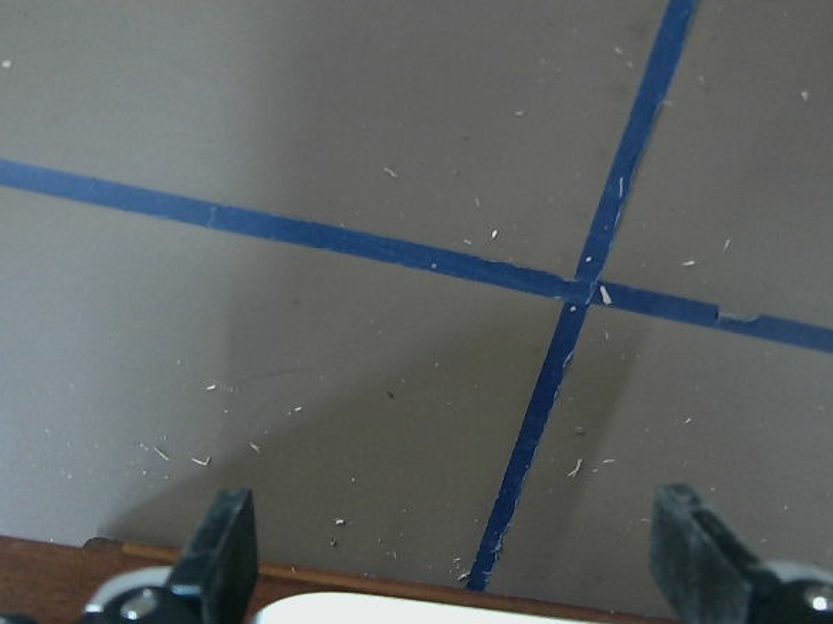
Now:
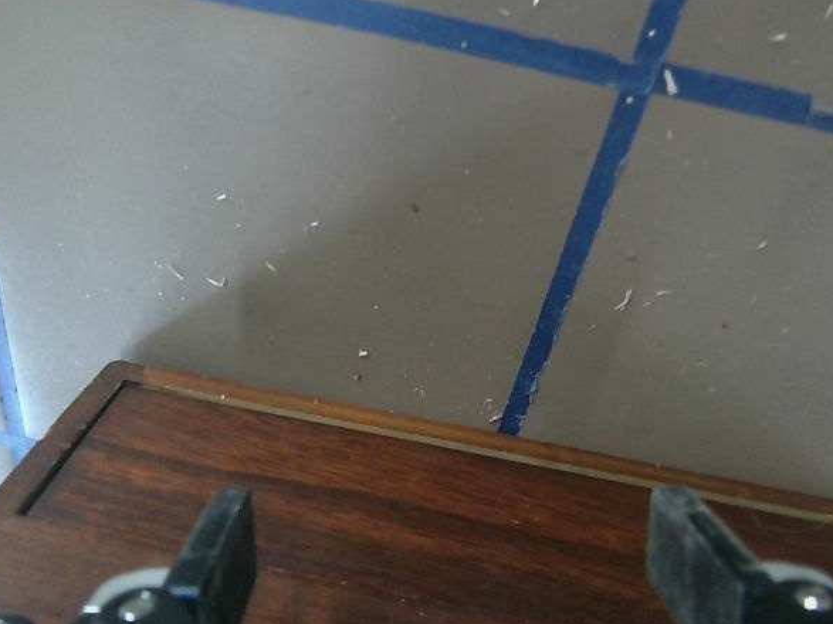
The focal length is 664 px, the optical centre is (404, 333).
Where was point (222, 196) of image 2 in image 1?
[211, 386]
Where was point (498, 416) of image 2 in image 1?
[466, 573]
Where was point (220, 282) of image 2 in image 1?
[205, 462]
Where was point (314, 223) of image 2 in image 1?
[297, 408]
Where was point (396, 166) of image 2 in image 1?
[374, 361]
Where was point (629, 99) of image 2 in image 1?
[572, 308]
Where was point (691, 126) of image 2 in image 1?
[624, 329]
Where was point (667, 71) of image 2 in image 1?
[602, 287]
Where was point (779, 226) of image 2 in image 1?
[701, 405]
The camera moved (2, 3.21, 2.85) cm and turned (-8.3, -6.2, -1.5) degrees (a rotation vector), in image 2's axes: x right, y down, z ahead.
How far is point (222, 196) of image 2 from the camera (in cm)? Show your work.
Same point in image 1: (211, 386)
Lens distortion: small
Corrected for the turn = (211, 386) rotated by (8.3, 6.2, 1.5) degrees = (287, 285)
Parallax in y = 285 - 196 = 89 px
Pixels from centre = 285 - 333 = -48 px
Depth = (focal length * move down - pixels from centre * move ahead) / parallax = (664 * 3.21 - (-48) * 2.85) / 89 = (2131.44 - (-136.8)) / 89 = 2268.24 / 89 = 25.5 cm
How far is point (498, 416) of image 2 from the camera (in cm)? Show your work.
Same point in image 1: (466, 573)
Lens distortion: small
Corrected for the turn = (466, 573) rotated by (8.3, 6.2, 1.5) degrees = (531, 474)
Parallax in y = 474 - 416 = 58 px
Pixels from centre = 474 - 333 = 141 px
Depth = (focal length * move down - pixels from centre * move ahead) / parallax = (664 * 3.21 - 141 * 2.85) / 58 = (2131.44 - 401.85) / 58 = 1729.59 / 58 = 29.8 cm
